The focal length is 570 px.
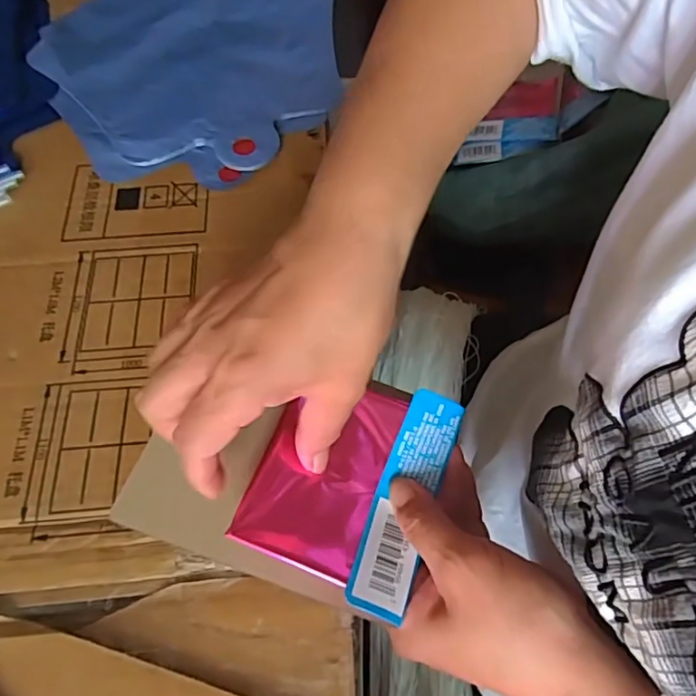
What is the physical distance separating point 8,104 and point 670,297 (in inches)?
18.07

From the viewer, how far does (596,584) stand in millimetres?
224

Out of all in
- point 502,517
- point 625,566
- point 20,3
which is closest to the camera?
point 625,566

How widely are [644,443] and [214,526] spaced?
0.647 ft

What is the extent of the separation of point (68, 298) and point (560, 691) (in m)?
0.33

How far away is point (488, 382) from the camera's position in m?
0.45

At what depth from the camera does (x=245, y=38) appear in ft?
1.49

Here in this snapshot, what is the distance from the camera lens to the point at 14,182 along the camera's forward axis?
1.265 feet

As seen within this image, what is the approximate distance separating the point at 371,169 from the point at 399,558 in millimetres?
178

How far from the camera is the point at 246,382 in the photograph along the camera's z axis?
224mm

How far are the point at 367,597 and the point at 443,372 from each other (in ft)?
0.93

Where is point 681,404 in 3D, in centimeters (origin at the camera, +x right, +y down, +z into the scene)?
(10.3, 1.7, 17.1)

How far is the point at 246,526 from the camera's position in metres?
0.27

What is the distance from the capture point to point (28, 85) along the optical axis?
435 mm

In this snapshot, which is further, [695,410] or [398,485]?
[398,485]

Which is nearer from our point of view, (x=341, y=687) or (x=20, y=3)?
(x=341, y=687)

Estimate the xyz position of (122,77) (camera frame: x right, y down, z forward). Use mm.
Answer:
(-166, -203, 432)

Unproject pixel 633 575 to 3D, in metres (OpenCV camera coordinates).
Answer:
(0.103, 0.081, 0.200)

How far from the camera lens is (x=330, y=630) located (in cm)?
26.2

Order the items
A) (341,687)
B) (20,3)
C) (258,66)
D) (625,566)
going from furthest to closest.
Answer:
(20,3) → (258,66) → (341,687) → (625,566)

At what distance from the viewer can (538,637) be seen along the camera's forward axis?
23.1 cm

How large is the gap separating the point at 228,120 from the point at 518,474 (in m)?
0.32

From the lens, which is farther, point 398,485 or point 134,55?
point 134,55
